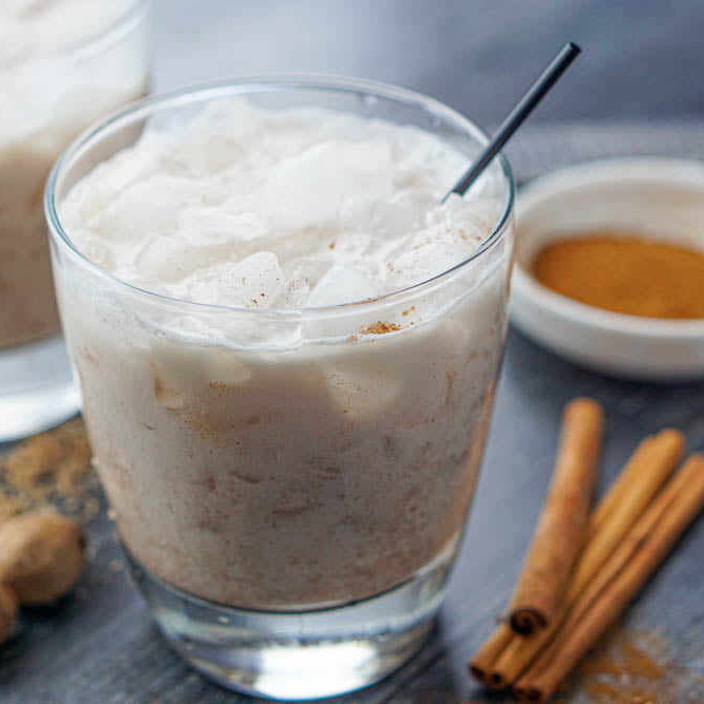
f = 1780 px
Let me know whether the black straw is farther from the camera than 78 cm. (yes/no)

no

Roughly how far is the cinnamon stick seen at (595,551) from the glass rim seen at (268,87) in the actual scene?

11.9 cm

Kindly provide the distance between the black straw seen at (519,113) and the ice cube seen at (325,183).

3.6 cm

Does the surface at (352,427) sit beyond the 20 cm mark from the camera? (yes/no)

yes

Estimate depth: the glass rim seen at (268,87).

34.8 cm

